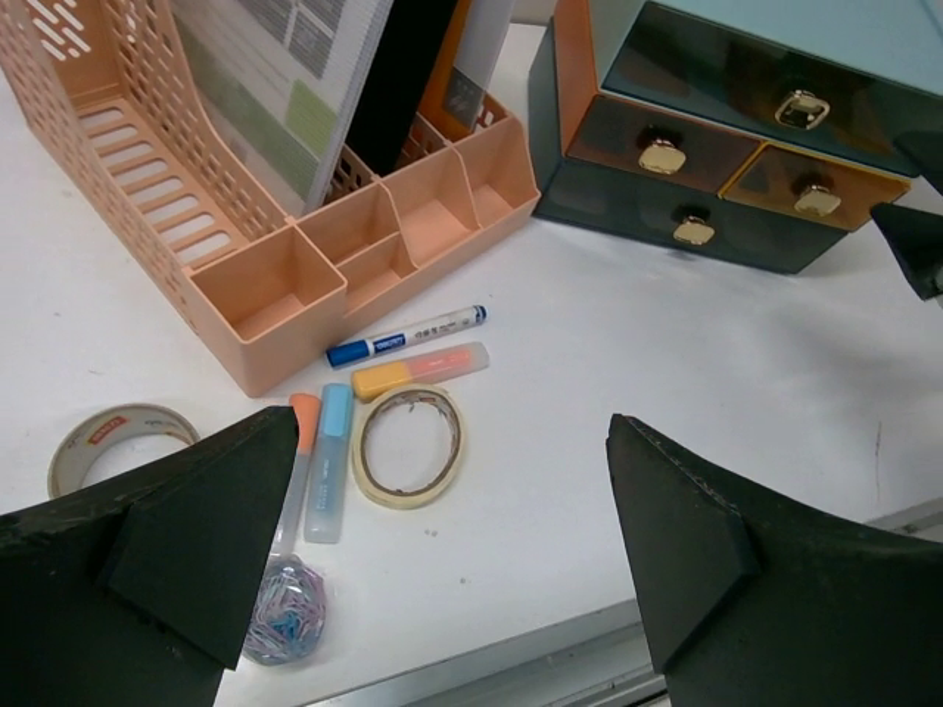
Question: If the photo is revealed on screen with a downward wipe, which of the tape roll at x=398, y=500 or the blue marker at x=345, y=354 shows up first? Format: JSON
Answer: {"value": "the blue marker"}

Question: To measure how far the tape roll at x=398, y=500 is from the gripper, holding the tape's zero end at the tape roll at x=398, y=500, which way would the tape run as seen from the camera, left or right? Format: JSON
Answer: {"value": "right"}

